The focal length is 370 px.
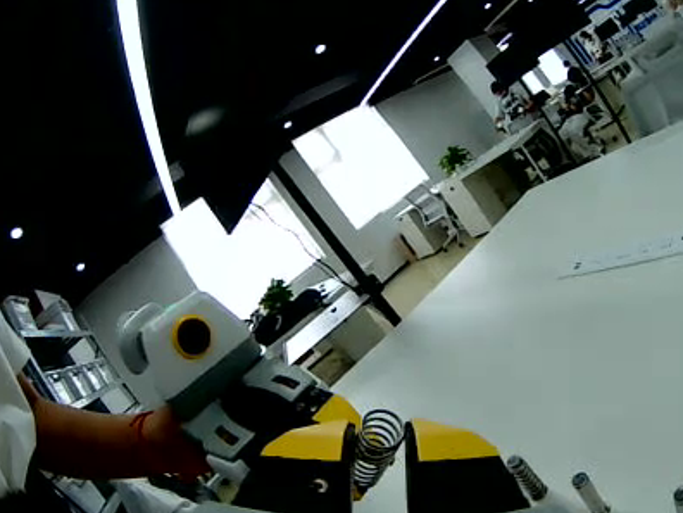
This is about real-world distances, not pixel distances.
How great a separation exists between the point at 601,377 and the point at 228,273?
15.083 ft

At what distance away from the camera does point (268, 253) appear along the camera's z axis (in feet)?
15.50

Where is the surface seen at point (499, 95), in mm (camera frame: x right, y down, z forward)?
(1861, -1950, 3793)

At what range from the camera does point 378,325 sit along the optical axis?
10.754ft

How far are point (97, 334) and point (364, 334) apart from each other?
11.819 ft

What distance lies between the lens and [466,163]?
4.37 meters

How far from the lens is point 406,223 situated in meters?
5.00

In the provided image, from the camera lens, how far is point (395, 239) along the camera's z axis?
208.78 inches

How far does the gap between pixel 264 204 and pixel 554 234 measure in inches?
178.17

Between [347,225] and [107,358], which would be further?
[347,225]

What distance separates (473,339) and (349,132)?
5.32 metres

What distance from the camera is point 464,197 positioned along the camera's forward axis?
12.504 ft

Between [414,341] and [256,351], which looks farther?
[414,341]

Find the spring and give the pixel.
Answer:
(376, 432)

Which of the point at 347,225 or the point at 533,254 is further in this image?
the point at 347,225

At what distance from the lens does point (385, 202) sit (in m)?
5.37

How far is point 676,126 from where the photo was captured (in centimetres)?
57.4

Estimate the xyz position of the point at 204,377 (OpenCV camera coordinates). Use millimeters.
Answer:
(-87, 75, 209)
